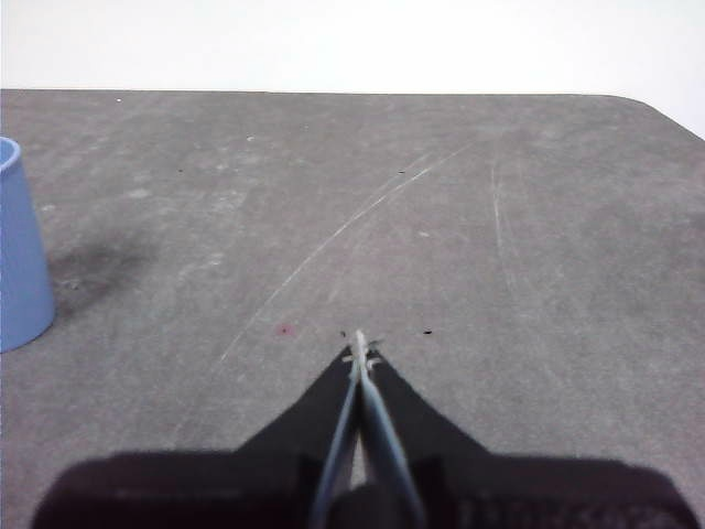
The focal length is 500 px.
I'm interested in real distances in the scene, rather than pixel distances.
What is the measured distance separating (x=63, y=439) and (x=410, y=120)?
1.694ft

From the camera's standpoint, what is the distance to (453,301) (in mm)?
331

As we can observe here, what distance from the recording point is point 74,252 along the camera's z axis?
37.2cm

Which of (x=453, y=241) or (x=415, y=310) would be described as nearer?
(x=415, y=310)

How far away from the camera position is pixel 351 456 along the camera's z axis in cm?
11.3

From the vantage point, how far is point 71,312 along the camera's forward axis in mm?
317

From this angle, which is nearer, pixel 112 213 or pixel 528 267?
pixel 528 267

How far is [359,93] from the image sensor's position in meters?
0.725

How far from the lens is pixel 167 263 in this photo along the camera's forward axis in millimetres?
363

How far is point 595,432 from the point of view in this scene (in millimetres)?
249

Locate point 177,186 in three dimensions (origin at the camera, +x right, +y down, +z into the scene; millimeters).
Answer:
(-171, -71, 464)

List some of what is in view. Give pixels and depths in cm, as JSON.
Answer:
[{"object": "cup", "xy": [21, 252], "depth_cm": 26.1}]

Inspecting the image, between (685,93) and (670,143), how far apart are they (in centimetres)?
20.2

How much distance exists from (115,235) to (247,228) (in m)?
0.102

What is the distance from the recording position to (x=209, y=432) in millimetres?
245

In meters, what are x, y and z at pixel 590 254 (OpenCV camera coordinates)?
(0.175, -0.007, 0.381)

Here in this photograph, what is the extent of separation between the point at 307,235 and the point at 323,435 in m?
0.321

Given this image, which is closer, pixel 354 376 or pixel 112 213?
pixel 354 376
